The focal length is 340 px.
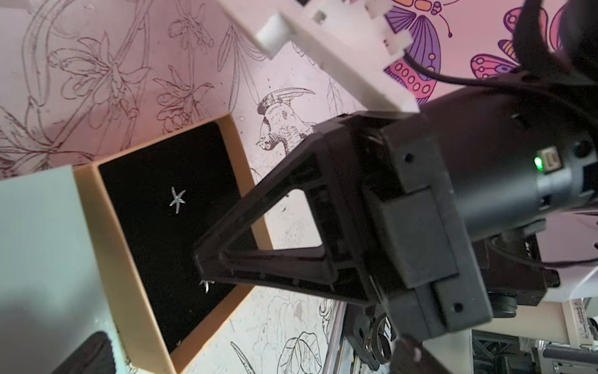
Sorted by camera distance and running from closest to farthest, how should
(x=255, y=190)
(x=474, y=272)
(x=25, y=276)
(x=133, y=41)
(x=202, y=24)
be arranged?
1. (x=25, y=276)
2. (x=474, y=272)
3. (x=255, y=190)
4. (x=133, y=41)
5. (x=202, y=24)

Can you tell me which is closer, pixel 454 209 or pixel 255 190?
pixel 454 209

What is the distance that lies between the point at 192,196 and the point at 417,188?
4.28 inches

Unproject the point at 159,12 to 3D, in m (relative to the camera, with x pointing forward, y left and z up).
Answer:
(0.189, 0.084, 0.098)

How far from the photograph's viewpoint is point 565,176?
13.3cm

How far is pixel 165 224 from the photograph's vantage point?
0.507ft

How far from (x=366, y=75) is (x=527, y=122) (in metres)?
0.060

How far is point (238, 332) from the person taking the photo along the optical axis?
0.718 ft

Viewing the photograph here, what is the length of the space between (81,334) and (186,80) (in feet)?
0.472

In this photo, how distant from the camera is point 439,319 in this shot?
0.399ft

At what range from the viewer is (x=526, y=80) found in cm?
14.2

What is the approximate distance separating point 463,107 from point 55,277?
157mm

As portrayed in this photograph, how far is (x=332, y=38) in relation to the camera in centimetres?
12.7

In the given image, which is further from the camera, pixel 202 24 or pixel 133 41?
pixel 202 24

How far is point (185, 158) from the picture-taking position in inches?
6.62

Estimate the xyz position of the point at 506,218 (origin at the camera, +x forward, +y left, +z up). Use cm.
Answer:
(13.9, -7.5, -1.0)

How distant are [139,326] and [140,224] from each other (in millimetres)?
39

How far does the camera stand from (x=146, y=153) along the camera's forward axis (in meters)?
0.147

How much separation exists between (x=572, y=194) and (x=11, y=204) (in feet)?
0.613

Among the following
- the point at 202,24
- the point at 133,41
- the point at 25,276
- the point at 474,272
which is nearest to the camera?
the point at 25,276

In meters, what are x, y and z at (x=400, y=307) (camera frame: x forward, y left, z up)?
(0.120, -0.032, -0.036)

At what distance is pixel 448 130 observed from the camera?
0.139 meters

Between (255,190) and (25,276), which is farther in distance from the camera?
(255,190)
